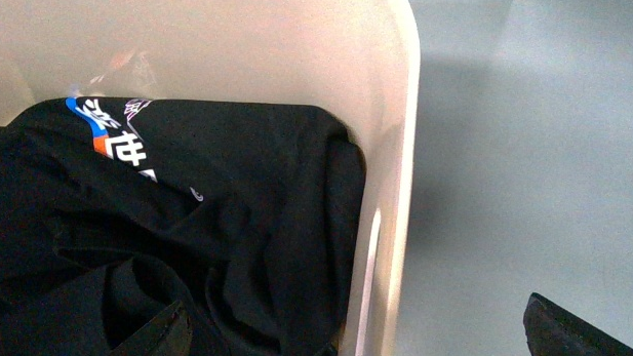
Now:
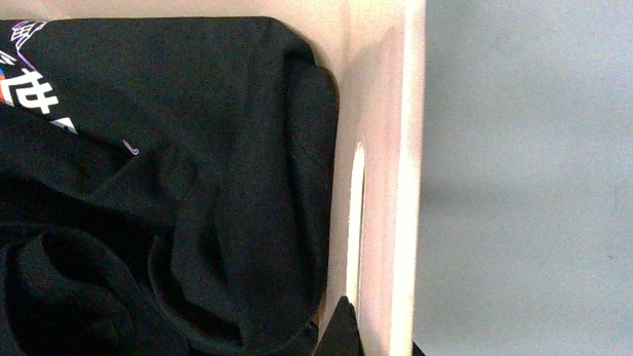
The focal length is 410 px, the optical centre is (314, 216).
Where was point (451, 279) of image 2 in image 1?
[453, 334]
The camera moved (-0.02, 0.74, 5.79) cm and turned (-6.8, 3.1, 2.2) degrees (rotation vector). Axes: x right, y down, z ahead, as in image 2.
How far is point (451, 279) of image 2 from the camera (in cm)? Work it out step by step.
Same point in image 1: (453, 334)
Lens distortion: small
Without the rotation = (453, 334) rotated by (6.8, -3.1, -2.2) degrees = (429, 277)
Shift in x = 429 - 451 = -22 px
Pixels from centre = 429 - 314 = 115 px
Depth = (focal length · move right - pixels from centre · move ahead) / shift = (410 · (-0.02) - 115 · 5.79) / (-22) = (-8.2 - 665.85) / (-22) = -674.05 / (-22) = 30.6 cm
